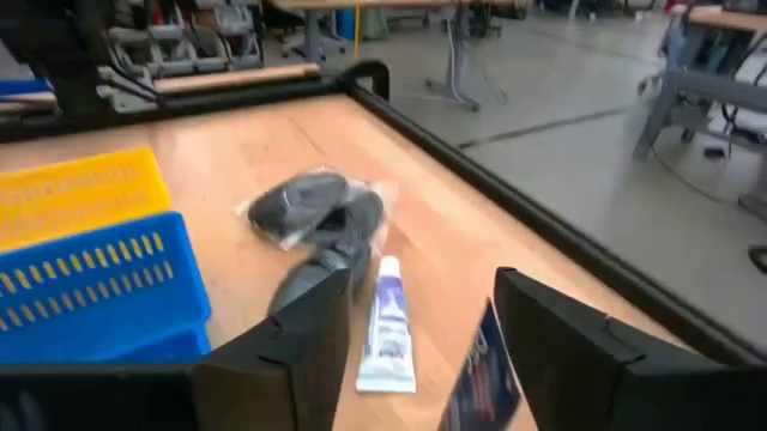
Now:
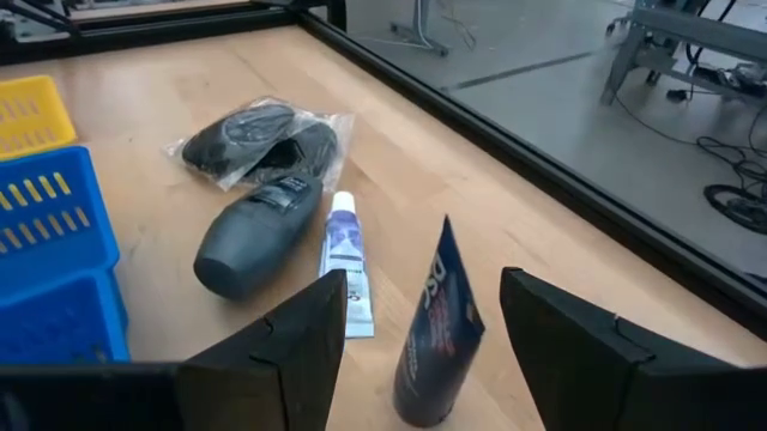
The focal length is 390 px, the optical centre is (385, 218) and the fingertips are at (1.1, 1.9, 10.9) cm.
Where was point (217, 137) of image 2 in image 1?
[279, 201]
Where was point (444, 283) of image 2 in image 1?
[486, 355]
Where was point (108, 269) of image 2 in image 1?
[203, 324]
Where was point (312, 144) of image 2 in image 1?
[361, 210]
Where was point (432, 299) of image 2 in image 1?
[474, 367]
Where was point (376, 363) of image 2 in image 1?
[419, 419]
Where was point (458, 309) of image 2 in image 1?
[498, 378]
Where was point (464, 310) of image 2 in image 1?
[503, 379]
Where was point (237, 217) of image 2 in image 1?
[301, 278]
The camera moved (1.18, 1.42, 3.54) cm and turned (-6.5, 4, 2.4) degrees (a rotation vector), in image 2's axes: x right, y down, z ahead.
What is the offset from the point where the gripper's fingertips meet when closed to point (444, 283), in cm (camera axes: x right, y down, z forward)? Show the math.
Same point in image 1: (486, 355)
Lens distortion: small
With the camera's turn undone = (486, 355) rotated by (6.5, -4, -2.4) degrees = (459, 302)
Disparity in y = 302 - 283 = 19 px
Pixels from centre = 302 - 218 = 84 px
Depth = (focal length × move down - pixels from centre × move ahead) / disparity = (390 × 1.42 - 84 × 3.54) / 19 = (553.8 - 297.36) / 19 = 256.44 / 19 = 13.5 cm
Right of the camera = (x - centre x) × depth / focal length = (444 - 385) × 13.5 / 390 = 2.0 cm
Down from the camera = (y - centre y) × depth / focal length = (283 - 218) × 13.5 / 390 = 2.2 cm
Offset = (right, down, depth) - fingertips = (2.0, 2.2, 13.5) - (1.1, 1.9, 10.9) = (0.9, 0.3, 2.6) cm
Between the fingers? no
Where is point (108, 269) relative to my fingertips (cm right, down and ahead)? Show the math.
Same point in image 1: (203, 324)
Lens distortion: small
With the camera's turn undone = (203, 324) rotated by (6.5, -4, -2.4) degrees = (178, 289)
Disparity in x = 178 - 108 = 70 px
Pixels from centre = 178 - 385 = -207 px
Depth = (focal length × move right - pixels from centre × move ahead) / disparity = (390 × 1.18 - (-207) × 3.54) / 70 = (460.2 - (-732.78)) / 70 = 1192.98 / 70 = 17.0 cm
Right of the camera = (x - centre x) × depth / focal length = (108 - 385) × 17.0 / 390 = -12.1 cm
Down from the camera = (y - centre y) × depth / focal length = (269 - 218) × 17.0 / 390 = 2.2 cm
Offset = (right, down, depth) - fingertips = (-12.1, 2.2, 17.0) - (1.1, 1.9, 10.9) = (-13.2, 0.3, 6.1) cm
Between the fingers? no
